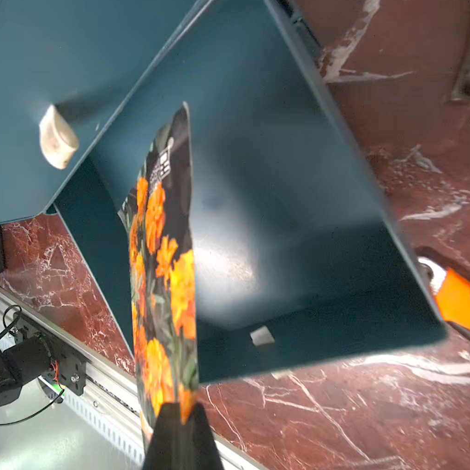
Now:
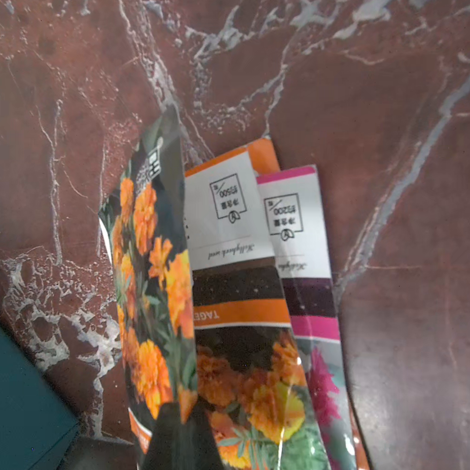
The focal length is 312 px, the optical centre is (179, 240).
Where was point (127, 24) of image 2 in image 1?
out of view
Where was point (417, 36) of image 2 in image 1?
out of view
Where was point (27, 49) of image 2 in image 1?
out of view
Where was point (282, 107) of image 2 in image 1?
out of view
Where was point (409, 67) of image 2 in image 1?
out of view
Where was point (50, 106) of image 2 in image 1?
out of view
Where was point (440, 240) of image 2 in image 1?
out of view
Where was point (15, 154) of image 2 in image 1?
out of view
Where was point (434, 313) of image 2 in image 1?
out of view
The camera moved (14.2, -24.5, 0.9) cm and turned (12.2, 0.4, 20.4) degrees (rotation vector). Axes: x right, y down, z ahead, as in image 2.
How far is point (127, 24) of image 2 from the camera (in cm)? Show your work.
Match in image 1: out of view, so can't triangulate
Estimated depth ≈ 16.3 cm
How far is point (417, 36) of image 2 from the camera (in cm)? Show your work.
Match in image 1: out of view, so can't triangulate
Estimated depth ≈ 10.9 cm
